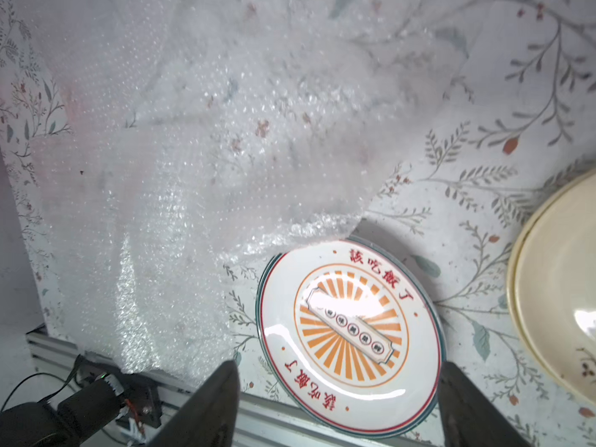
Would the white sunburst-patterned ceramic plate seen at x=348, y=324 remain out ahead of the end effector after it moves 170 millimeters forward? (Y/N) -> N
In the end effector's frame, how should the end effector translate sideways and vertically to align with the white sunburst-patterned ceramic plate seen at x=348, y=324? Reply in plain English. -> The sideways and vertical offset from the gripper's axis to the white sunburst-patterned ceramic plate seen at x=348, y=324 is 8 millimeters to the right and 115 millimeters down.
